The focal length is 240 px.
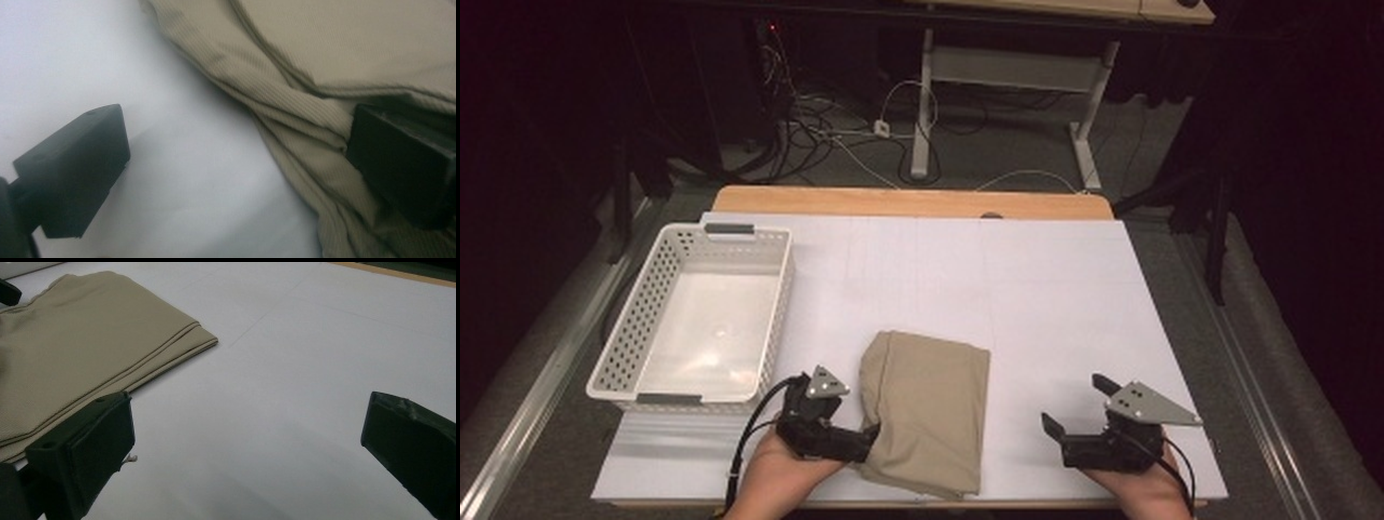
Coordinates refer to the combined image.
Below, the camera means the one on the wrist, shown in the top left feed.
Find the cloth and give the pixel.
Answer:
[322, 69]

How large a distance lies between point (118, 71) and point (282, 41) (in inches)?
3.10

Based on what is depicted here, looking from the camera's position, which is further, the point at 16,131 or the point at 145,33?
the point at 145,33

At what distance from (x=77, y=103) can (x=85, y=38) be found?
0.114ft

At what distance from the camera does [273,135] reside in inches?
3.94

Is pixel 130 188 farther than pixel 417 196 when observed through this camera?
Yes

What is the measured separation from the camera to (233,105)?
0.102 meters

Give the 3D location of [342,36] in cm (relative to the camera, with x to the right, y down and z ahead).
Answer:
(6.3, -5.1, 12.9)

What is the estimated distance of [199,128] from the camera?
0.107 meters

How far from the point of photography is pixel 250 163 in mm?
100

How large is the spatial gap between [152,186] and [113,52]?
68mm

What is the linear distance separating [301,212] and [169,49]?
9.0cm

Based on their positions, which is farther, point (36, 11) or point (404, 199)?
point (36, 11)

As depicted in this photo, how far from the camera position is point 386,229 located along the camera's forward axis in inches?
3.41

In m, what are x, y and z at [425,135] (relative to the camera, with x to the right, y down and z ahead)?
(0.055, 0.002, 0.065)

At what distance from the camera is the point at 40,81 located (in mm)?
102

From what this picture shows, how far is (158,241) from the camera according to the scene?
0.088 meters

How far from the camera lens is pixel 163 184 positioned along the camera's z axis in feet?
0.314
